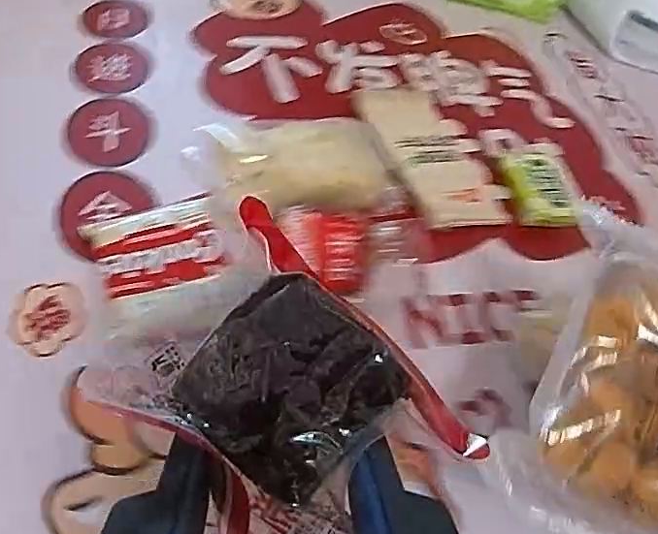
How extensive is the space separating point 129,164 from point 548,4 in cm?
47.0

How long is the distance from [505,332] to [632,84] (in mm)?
403

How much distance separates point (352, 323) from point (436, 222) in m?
0.230

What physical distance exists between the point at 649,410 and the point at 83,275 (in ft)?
0.801

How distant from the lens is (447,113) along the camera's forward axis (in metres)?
0.420

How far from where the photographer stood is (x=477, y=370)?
0.293 metres

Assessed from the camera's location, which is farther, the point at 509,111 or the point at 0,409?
the point at 509,111

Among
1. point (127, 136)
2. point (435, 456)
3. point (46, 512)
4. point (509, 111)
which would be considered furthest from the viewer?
point (509, 111)

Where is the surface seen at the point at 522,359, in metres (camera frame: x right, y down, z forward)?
(0.104, 0.048, 0.304)

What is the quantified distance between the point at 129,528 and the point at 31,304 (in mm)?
202

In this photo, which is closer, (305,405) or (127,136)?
(305,405)

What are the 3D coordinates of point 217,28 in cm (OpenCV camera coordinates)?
(-8.0, -18.1, 41.9)

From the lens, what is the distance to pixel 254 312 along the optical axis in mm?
120

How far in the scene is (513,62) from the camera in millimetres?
499

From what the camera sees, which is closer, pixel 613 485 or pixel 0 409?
pixel 613 485

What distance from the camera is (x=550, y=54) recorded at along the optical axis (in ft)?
1.751

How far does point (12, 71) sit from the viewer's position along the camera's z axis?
343mm

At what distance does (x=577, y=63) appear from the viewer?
1.769 ft

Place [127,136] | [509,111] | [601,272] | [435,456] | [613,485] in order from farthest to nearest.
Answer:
[509,111], [127,136], [435,456], [601,272], [613,485]

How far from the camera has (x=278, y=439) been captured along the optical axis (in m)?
0.107

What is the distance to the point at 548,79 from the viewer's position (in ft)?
1.631

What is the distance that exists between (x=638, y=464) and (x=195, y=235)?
0.224m

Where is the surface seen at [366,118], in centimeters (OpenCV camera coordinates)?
(2.5, -9.4, 37.1)
